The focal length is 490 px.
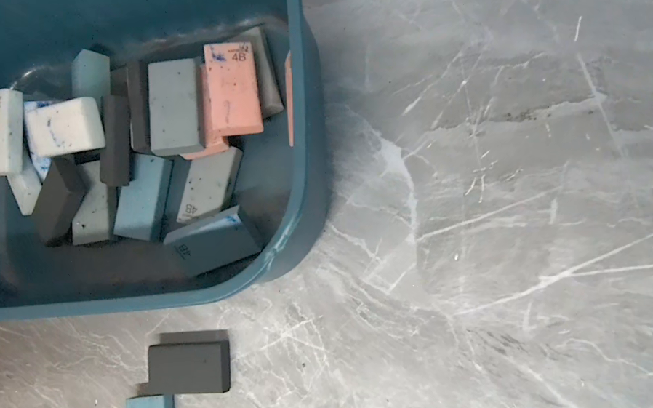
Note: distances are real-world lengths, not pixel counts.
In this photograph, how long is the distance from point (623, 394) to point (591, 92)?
0.427 ft

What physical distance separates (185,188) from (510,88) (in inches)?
6.97

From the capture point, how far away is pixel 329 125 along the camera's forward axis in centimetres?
26.9

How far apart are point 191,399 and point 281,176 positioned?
0.124 m

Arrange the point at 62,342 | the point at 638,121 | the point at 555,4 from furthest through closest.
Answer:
1. the point at 62,342
2. the point at 555,4
3. the point at 638,121

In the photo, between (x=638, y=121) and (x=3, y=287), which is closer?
(x=638, y=121)

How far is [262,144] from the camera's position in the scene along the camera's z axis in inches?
10.86

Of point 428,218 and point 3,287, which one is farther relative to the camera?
point 3,287

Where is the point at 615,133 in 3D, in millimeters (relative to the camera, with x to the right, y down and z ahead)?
(135, -30, 221)

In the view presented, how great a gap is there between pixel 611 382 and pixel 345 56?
0.657 ft

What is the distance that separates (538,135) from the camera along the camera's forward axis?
0.232 m

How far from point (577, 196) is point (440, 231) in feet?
0.215

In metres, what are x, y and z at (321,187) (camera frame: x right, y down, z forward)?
(-0.002, -0.007, 0.236)

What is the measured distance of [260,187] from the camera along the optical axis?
272 millimetres

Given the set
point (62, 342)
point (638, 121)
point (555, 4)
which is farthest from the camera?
point (62, 342)

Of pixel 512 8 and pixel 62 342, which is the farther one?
pixel 62 342

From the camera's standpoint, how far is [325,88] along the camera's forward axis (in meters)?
0.274

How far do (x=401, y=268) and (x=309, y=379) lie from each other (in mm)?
71

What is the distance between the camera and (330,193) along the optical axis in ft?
0.862

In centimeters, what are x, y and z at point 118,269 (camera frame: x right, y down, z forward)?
(-11.9, 3.7, 29.3)

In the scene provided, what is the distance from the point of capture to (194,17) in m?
0.292

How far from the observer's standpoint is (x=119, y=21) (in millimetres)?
298

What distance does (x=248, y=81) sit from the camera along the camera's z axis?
0.261m
